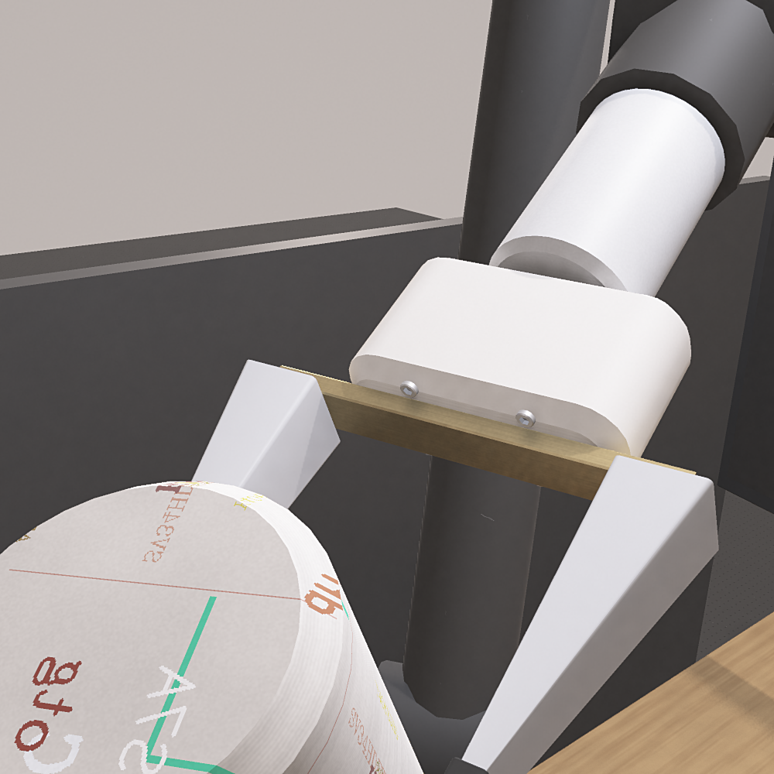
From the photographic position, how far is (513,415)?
0.31 meters

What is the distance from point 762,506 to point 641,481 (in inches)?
29.07

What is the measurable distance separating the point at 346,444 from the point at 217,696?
2.639ft

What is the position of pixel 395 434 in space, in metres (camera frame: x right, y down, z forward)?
(0.002, 0.013, 0.336)

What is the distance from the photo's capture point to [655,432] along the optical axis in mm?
1383

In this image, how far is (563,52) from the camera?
57.9cm

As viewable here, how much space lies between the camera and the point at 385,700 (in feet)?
0.80

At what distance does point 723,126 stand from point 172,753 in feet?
0.86

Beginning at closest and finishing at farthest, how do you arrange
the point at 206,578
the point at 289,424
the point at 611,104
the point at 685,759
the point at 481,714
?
the point at 206,578
the point at 289,424
the point at 611,104
the point at 481,714
the point at 685,759

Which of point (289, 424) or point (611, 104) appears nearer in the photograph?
point (289, 424)

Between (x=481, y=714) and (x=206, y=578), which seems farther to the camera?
(x=481, y=714)

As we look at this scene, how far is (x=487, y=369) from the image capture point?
0.32 meters

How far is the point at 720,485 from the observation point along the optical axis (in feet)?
3.33

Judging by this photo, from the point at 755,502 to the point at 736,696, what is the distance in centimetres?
15.6

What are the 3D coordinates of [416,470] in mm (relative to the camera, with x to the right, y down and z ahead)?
(26, 73, 1087)

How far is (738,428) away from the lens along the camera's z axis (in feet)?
3.26

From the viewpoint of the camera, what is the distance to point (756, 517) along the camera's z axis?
320.9 centimetres

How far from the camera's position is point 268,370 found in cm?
34.2

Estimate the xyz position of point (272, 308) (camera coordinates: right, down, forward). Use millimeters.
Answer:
(-83, -57, 909)

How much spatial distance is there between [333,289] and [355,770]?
0.74m

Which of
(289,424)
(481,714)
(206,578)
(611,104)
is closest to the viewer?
(206,578)

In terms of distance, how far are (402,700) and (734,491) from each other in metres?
0.48
